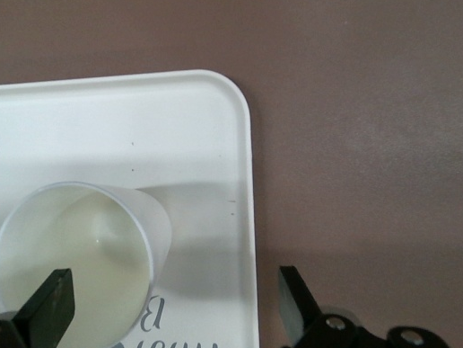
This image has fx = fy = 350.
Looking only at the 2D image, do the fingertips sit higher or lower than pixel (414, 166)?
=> Lower.
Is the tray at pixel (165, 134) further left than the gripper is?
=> Yes.
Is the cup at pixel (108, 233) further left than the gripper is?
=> Yes.
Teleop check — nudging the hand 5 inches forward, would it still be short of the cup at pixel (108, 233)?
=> No.
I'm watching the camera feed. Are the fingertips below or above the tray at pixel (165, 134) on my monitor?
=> Below.
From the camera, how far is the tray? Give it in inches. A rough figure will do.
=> 9 inches.
